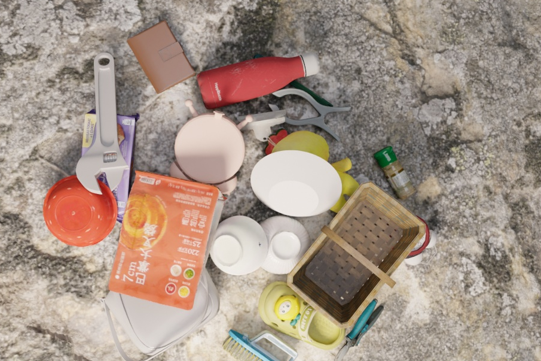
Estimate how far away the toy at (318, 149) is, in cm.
107.4
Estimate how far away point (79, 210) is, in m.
0.942
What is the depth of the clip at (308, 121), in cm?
110.2
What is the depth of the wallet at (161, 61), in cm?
106.9
